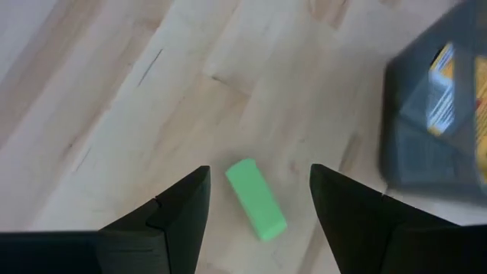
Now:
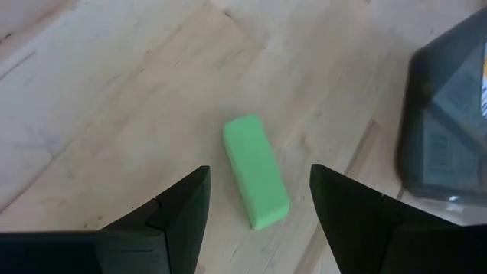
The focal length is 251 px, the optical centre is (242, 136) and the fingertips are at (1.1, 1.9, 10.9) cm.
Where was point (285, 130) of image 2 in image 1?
[276, 161]
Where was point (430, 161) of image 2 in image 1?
[408, 162]
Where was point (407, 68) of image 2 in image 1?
[383, 77]
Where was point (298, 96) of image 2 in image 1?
[283, 129]
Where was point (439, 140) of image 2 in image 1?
[414, 143]
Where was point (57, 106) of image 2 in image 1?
[113, 179]
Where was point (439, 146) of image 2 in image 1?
[414, 148]
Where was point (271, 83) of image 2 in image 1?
[260, 125]
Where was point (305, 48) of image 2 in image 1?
[285, 86]
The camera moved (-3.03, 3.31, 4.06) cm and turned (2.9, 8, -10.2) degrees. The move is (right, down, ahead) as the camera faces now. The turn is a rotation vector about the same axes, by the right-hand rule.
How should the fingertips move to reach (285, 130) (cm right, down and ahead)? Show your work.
Match in image 1: (276, 161)
Lens distortion: small
Corrected for the turn = (276, 161) rotated by (-2.9, -8, 10.2) degrees = (235, 176)
Disparity in x = 235 − 285 = -50 px
Pixels from centre = 235 − 242 = -7 px
Depth = (focal length × move right − pixels from centre × move ahead) / disparity = (251 × (-3.03) − (-7) × 4.06) / (-50) = (-760.53 − (-28.42)) / (-50) = -732.11 / (-50) = 14.6 cm
Right of the camera = (x − centre x) × depth / focal length = (285 − 242) × 14.6 / 251 = 2.5 cm
Down from the camera = (y − centre y) × depth / focal length = (130 − 136) × 14.6 / 251 = -0.3 cm
From the fingertips = (right, down, depth) − fingertips = (2.5, -0.3, 14.6) − (1.1, 1.9, 10.9) = (1.4, -2.2, 3.7) cm
Between the fingers? no
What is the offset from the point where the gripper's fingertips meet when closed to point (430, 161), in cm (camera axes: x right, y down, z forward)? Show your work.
Match in image 1: (408, 162)
Lens distortion: small
Corrected for the turn = (408, 162) rotated by (-2.9, -8, 10.2) degrees = (355, 197)
Disparity in x = 355 − 430 = -75 px
Pixels from centre = 355 − 242 = 113 px
Depth = (focal length × move right − pixels from centre × move ahead) / disparity = (251 × (-3.03) − 113 × 4.06) / (-75) = (-760.53 − 458.78) / (-75) = -1219.31 / (-75) = 16.3 cm
Right of the camera ≈ 12.4 cm
Down from the camera ≈ 1.6 cm
From the fingertips = (right, down, depth) − fingertips = (12.4, 1.6, 16.3) − (1.1, 1.9, 10.9) = (11.3, -0.3, 5.4) cm
Between the fingers? no
